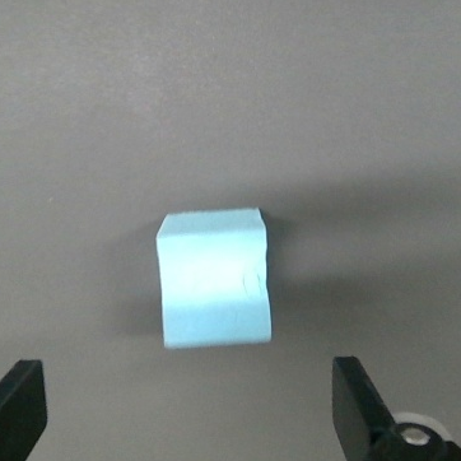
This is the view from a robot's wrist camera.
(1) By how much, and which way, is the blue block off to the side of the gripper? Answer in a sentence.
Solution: It's 5 millimeters right.
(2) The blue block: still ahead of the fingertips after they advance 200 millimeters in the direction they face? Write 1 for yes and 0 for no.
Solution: 0
